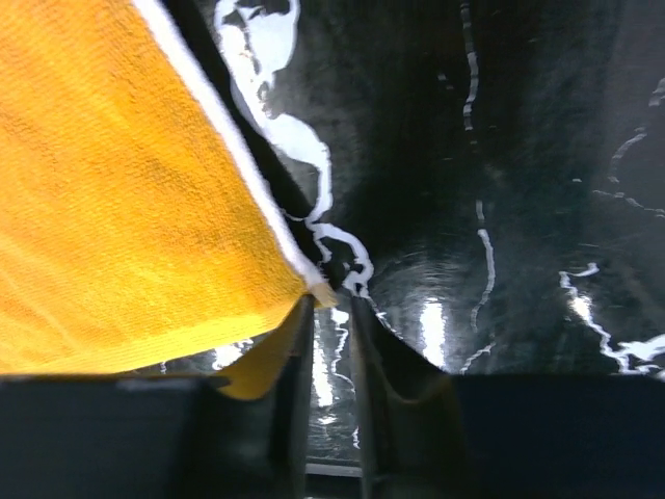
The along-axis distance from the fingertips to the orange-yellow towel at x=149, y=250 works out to 0.8 inches.
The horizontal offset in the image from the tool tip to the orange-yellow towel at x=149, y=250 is 2.8 inches to the left.
